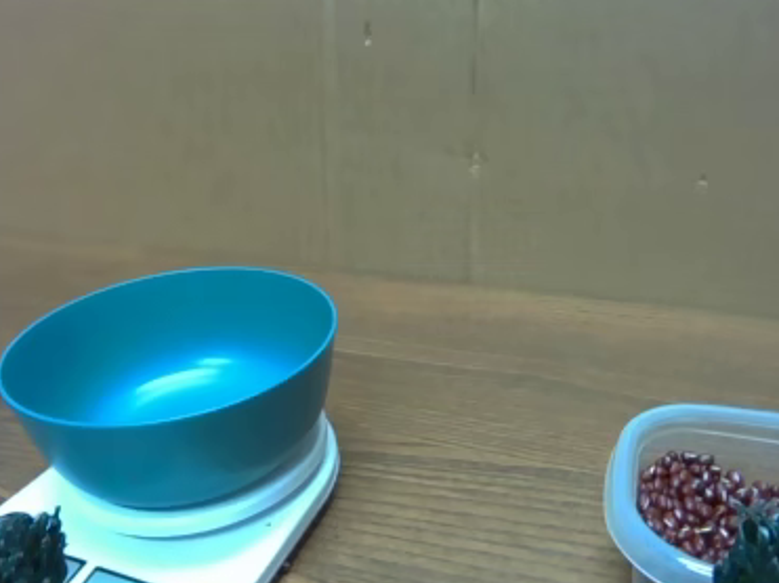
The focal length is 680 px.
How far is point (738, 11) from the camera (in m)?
0.51
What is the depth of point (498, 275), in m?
0.65
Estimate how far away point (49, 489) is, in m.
0.36
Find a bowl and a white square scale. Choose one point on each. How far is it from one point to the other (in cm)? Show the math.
Bowl: at (164, 378), depth ≈ 42.0 cm
White square scale: at (169, 577), depth ≈ 30.7 cm
Offset across the image ≈ 8.7 cm
Depth offset = 42.0 − 30.7 = 11.3 cm
Straight-line distance = √(offset across the image² + depth offset²) = √(8.7² + 11.3²) = 14.3 cm
